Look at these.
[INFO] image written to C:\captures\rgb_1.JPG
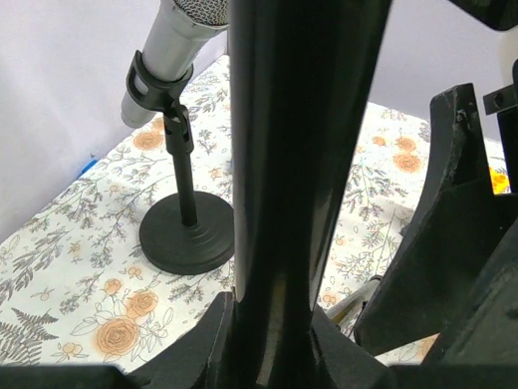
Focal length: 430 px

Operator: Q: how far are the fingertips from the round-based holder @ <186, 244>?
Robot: 12.7 inches
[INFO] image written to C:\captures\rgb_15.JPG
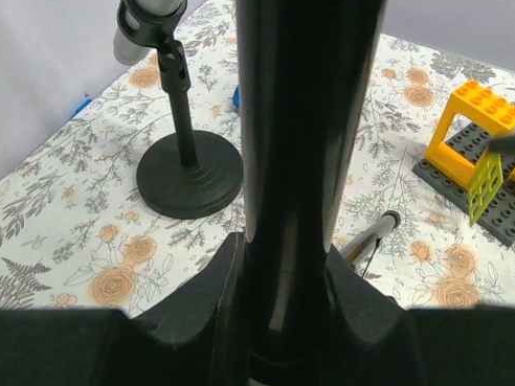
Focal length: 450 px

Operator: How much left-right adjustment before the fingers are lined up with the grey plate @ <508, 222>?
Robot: right 8.9 inches
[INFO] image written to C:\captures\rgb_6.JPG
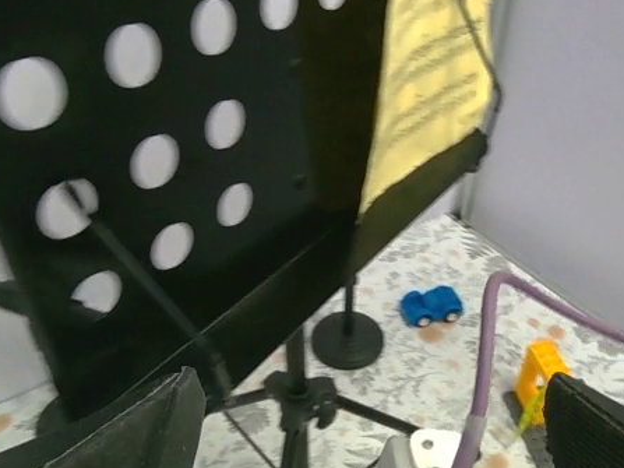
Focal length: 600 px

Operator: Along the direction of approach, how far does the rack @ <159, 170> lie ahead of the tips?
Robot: 4.7 inches
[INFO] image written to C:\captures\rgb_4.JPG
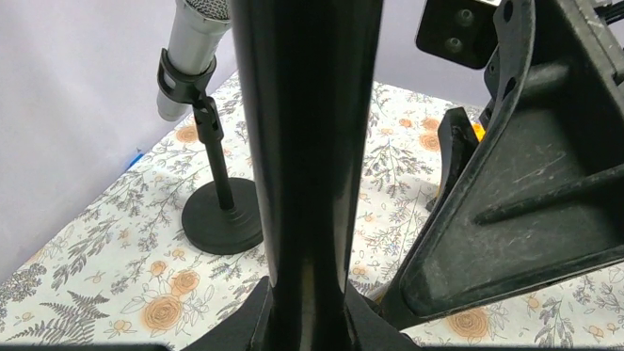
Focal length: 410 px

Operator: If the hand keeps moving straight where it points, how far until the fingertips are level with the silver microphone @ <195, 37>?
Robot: 7.9 inches
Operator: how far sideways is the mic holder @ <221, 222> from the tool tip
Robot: left 4.3 inches
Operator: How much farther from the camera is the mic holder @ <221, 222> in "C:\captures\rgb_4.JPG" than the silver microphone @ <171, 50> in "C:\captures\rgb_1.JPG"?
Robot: 7.6 inches
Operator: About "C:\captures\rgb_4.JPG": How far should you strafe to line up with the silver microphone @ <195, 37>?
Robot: left 3.2 inches
